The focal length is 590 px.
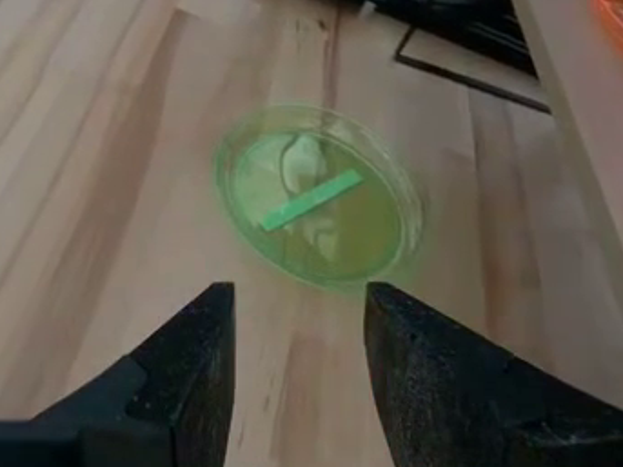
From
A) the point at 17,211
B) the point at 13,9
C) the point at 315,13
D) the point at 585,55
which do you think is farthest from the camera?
the point at 315,13

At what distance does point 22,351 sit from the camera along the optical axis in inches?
11.04

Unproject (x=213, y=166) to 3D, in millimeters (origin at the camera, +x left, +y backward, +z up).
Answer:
(67, -396, 46)

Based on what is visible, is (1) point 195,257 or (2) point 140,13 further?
(2) point 140,13

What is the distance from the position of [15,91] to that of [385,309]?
1.160 ft

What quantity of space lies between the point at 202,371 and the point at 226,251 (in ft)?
0.966

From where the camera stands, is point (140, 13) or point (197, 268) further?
point (140, 13)

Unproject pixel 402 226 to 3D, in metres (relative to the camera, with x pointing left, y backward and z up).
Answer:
(-0.065, -0.436, 0.006)

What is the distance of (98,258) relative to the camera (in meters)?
0.324

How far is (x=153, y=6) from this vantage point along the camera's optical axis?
1.530 feet

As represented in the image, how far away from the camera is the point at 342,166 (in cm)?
44.7

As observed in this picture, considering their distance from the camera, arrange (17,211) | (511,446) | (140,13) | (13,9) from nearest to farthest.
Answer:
(511,446), (17,211), (13,9), (140,13)

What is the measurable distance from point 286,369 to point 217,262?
7.6cm

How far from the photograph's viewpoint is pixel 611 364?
44.3 cm

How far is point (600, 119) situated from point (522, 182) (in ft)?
0.681

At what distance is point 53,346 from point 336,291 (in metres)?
0.173

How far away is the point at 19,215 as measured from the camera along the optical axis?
1.043 feet

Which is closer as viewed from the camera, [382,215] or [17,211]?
[17,211]

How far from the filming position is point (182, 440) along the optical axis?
5.9cm

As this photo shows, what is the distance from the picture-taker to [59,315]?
29.8 centimetres

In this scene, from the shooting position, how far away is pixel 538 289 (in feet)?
1.498

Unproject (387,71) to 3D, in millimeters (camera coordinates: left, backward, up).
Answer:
(-68, -541, 148)

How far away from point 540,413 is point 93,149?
0.348m
